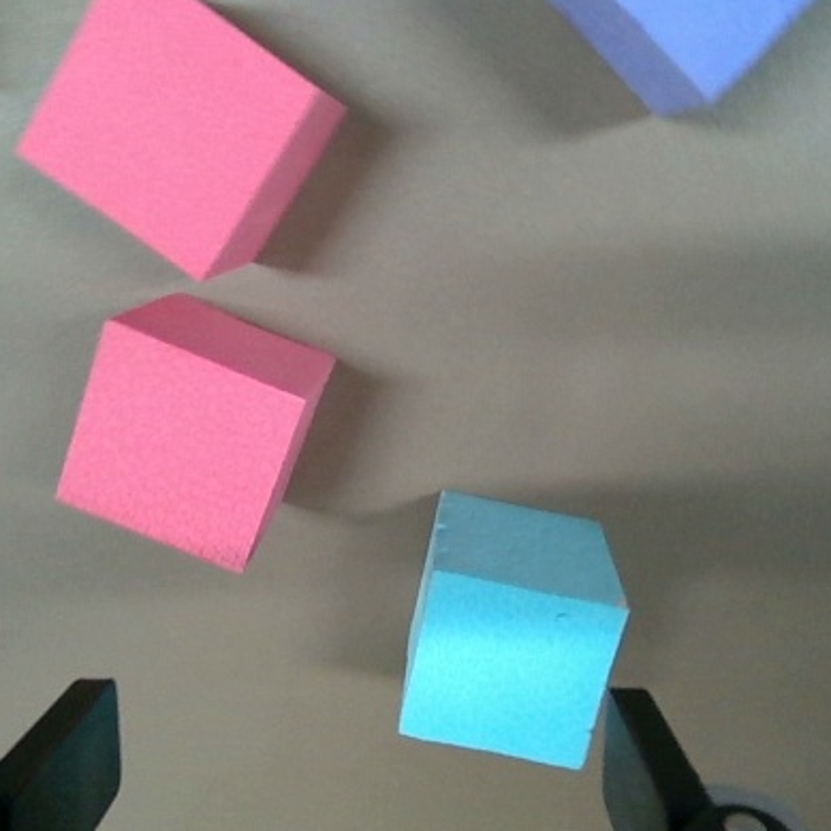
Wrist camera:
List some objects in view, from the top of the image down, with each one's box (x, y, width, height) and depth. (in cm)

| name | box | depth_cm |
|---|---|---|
| pink cube | [58, 295, 277, 278] | 23.7 |
| light blue cube | [399, 491, 229, 278] | 24.3 |

